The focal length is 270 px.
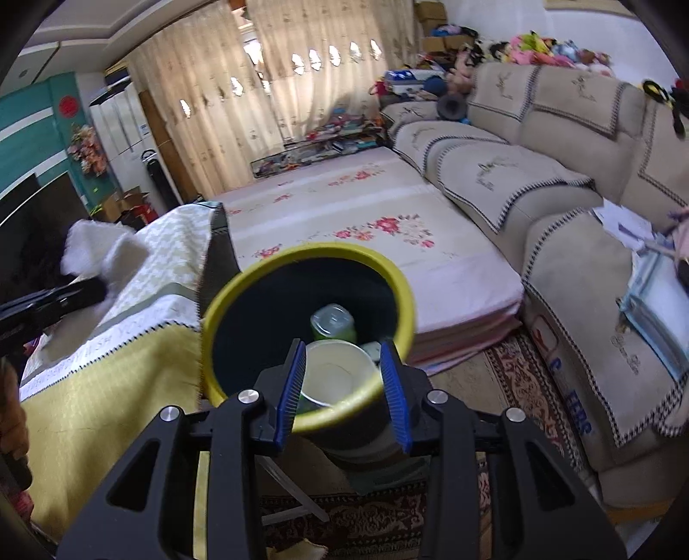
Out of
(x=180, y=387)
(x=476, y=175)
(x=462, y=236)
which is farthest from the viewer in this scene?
(x=462, y=236)

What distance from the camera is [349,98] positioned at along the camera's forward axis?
2.236 m

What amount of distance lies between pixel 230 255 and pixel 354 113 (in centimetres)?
248.9

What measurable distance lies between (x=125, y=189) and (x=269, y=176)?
1.508 m

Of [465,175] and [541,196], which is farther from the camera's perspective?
[465,175]

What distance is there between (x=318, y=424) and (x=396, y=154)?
7.198ft

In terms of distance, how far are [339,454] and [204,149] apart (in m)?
2.970

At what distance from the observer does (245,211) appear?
1.791 m

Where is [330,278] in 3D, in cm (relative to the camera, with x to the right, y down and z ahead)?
(-1.5, -0.4, 34.2)

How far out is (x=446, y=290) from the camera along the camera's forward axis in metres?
0.833

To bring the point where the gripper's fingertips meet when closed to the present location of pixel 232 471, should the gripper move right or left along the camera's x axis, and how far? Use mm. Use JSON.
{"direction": "left", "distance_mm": 27}

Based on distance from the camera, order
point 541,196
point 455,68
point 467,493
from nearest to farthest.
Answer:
point 467,493 < point 541,196 < point 455,68

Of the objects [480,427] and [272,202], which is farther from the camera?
[272,202]

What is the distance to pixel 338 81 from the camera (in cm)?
210.2

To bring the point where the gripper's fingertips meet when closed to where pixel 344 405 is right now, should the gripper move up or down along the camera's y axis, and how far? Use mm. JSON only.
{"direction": "down", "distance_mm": 53}

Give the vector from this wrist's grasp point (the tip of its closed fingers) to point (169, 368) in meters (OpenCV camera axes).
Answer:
(-0.152, 0.039, 0.057)

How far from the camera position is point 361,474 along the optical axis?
42.3cm

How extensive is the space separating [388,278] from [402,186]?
1388 millimetres

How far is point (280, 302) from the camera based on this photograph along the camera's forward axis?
35.0cm

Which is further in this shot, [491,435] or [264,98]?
[264,98]

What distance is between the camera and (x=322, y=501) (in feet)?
1.945

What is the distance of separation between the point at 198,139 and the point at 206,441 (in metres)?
3.058

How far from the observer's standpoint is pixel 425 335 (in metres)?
0.756

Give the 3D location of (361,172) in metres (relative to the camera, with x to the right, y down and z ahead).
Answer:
(0.141, -0.793, 1.808)

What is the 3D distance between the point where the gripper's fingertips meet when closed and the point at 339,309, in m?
0.229

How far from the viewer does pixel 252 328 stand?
0.331 metres

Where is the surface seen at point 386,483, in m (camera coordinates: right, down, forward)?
(0.121, 0.544, 0.553)
